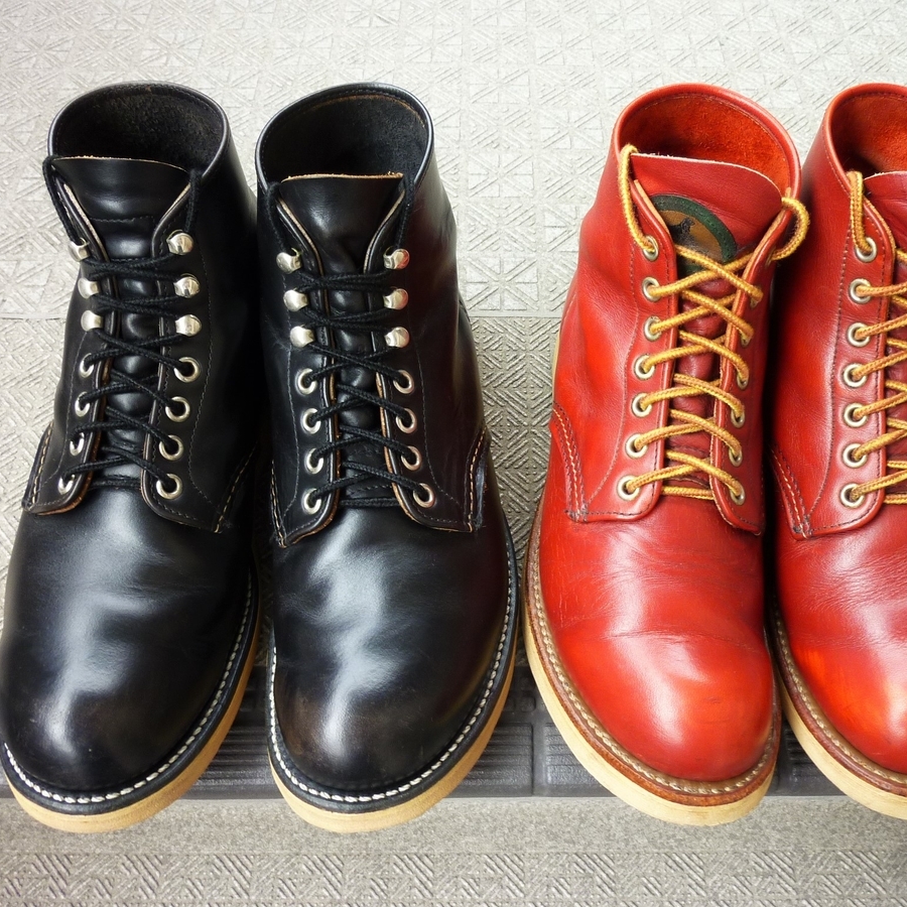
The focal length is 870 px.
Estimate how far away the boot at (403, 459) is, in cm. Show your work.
Edges: (374, 84), (393, 825)
Real size ≈ 32.4 cm
Size in pixels = √((393 − 374)² + (825 − 84)²) = 741 px
Depth = focal length × real size ÷ size in pixels = 870 × 32.4 ÷ 741 = 38.0 cm
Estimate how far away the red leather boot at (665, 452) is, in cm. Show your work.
Edges: (684, 86), (645, 813)
Real size ≈ 32.2 cm
Size in pixels = √((684 − 645)² + (813 − 86)²) = 728 px
Depth = focal length × real size ÷ size in pixels = 870 × 32.2 ÷ 728 = 38.5 cm
